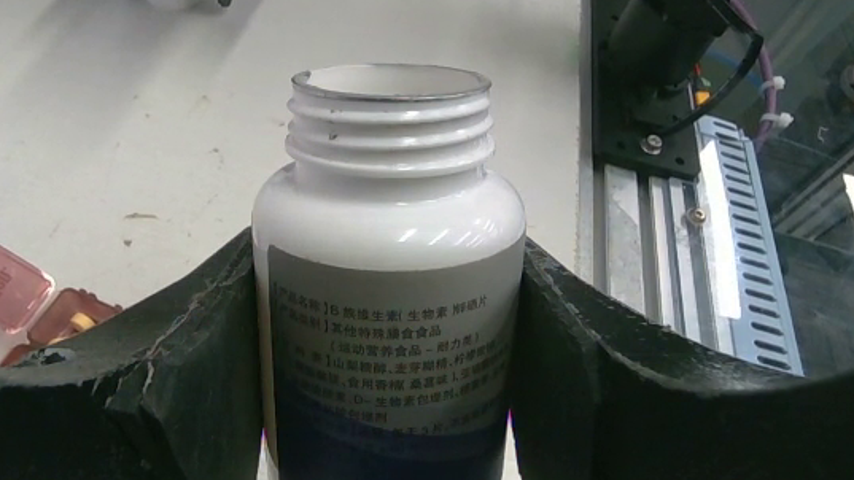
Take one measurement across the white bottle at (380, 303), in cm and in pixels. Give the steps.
True span ≈ 4.5 cm
Opposite edges: (260, 303), (516, 303)
Apparent span = 516 - 260 = 256 px
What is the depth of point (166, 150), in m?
0.35
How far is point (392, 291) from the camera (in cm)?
9.4
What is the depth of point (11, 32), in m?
0.39
